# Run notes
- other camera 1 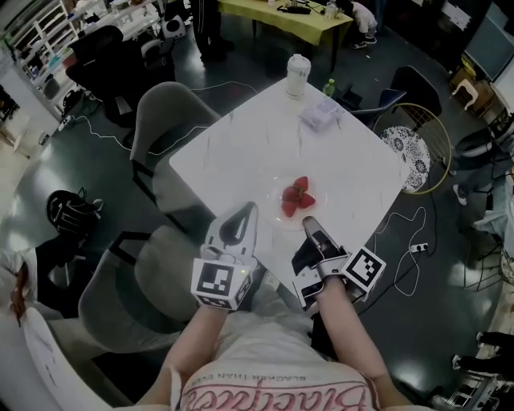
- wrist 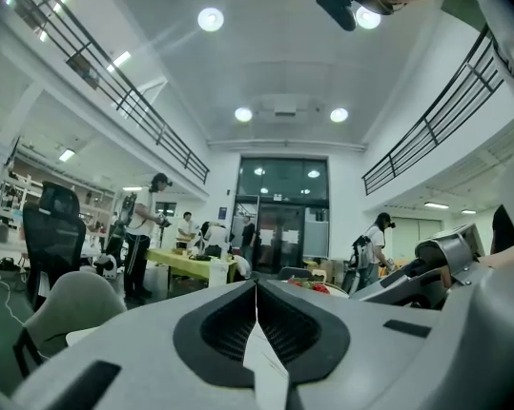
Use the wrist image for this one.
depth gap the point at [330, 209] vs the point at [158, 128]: 1.9 m.
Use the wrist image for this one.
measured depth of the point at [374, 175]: 4.4 m.
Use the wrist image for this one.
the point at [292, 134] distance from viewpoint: 5.5 m.
